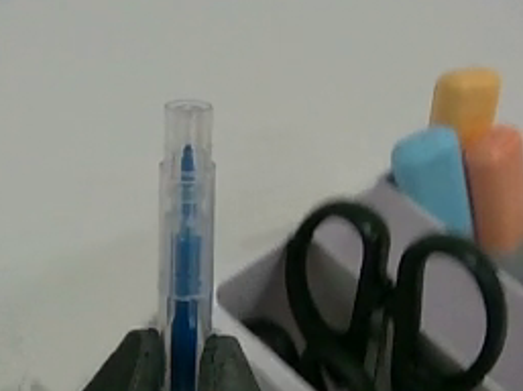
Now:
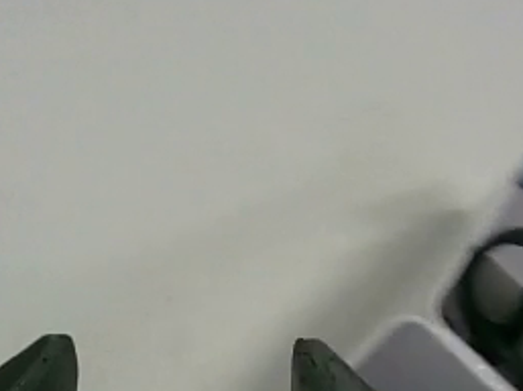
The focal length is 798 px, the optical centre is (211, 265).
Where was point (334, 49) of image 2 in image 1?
[227, 80]
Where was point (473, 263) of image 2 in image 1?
[296, 251]
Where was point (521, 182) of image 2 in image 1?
[390, 176]
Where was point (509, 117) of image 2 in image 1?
hidden
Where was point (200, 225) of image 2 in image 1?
[57, 260]
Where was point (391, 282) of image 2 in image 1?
hidden
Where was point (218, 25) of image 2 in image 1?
[99, 58]
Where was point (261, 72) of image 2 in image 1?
[142, 103]
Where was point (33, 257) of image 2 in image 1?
out of view
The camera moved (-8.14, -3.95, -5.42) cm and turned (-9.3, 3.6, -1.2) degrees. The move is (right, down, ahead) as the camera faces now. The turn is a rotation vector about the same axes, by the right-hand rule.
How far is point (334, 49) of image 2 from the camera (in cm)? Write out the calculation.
Same point in image 1: (227, 80)
Lens distortion: small
Corrected for the turn = (227, 80) rotated by (9.3, -3.6, 1.2) degrees = (182, -63)
Parallax in x = 182 − 334 = -152 px
Pixels from centre = 182 − 211 = -29 px
Depth = (focal length × move right − pixels from centre × move ahead) / parallax = (798 × (-8.14) − (-29) × (-5.42)) / (-152) = (-6495.72 − 157.18) / (-152) = -6652.9 / (-152) = 43.8 cm
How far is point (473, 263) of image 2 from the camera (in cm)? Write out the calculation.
Same point in image 1: (296, 251)
Lens distortion: small
Corrected for the turn = (296, 251) rotated by (9.3, -3.6, 1.2) degrees = (248, 122)
Parallax in x = 248 − 473 = -225 px
Pixels from centre = 248 − 211 = 37 px
Depth = (focal length × move right − pixels from centre × move ahead) / parallax = (798 × (-8.14) − 37 × (-5.42)) / (-225) = (-6495.72 − (-200.54)) / (-225) = -6295.18 / (-225) = 28.0 cm
